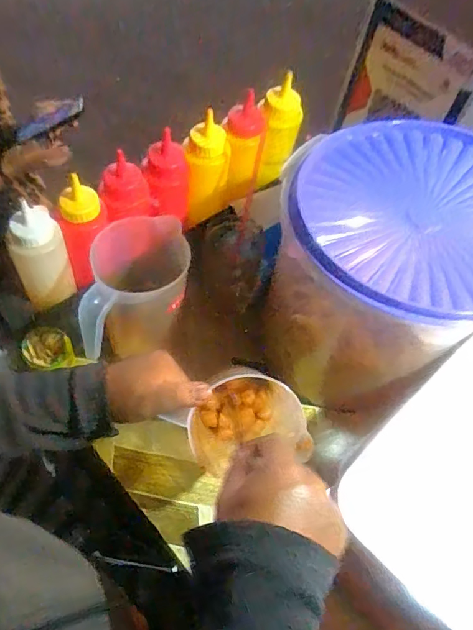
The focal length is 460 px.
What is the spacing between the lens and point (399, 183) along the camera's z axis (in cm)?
52.5

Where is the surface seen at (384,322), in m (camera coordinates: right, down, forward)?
(0.147, 0.017, 0.520)

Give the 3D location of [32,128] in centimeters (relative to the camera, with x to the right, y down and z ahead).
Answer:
(-45.4, -38.6, 108.9)

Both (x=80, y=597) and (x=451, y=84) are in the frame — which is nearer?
(x=80, y=597)

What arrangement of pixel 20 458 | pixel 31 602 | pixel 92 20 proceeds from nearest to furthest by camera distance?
pixel 31 602, pixel 20 458, pixel 92 20

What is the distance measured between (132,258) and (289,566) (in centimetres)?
39.8

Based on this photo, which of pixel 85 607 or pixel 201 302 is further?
pixel 201 302

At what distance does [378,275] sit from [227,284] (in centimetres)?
21.7

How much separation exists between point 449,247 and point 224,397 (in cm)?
25.8

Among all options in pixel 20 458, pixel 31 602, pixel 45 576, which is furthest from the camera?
pixel 20 458

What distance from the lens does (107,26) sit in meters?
1.741

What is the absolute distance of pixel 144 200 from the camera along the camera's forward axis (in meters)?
0.566

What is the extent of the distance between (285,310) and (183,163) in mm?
207

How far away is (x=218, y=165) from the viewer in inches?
24.70

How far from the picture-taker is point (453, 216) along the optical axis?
50.4cm

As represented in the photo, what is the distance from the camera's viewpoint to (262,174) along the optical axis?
0.709m

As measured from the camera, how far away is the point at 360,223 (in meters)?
0.488

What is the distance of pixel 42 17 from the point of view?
1708 millimetres

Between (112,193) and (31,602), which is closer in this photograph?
(31,602)

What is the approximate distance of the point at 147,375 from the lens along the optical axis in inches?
16.66

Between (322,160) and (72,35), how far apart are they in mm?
1604

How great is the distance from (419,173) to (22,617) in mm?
528

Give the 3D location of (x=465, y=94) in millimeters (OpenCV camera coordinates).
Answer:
(230, -214, 609)
